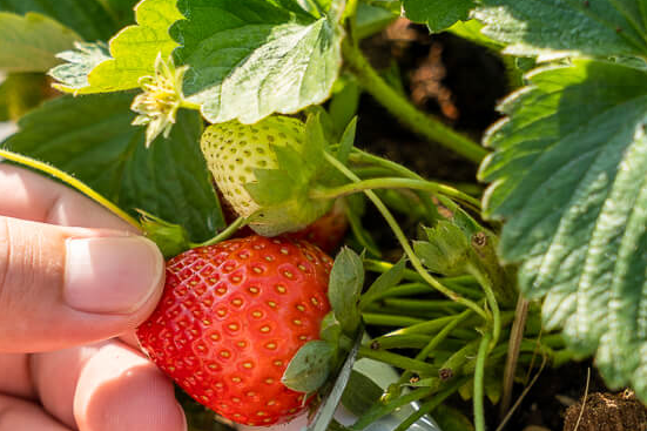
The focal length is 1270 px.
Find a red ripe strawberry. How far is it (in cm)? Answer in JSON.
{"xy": [238, 323], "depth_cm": 21.5}
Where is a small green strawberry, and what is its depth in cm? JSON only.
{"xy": [269, 172], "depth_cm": 21.2}
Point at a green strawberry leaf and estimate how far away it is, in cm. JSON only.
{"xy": [637, 219], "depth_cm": 18.3}
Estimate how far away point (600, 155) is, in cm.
18.8
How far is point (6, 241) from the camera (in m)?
0.230
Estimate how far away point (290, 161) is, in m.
0.214
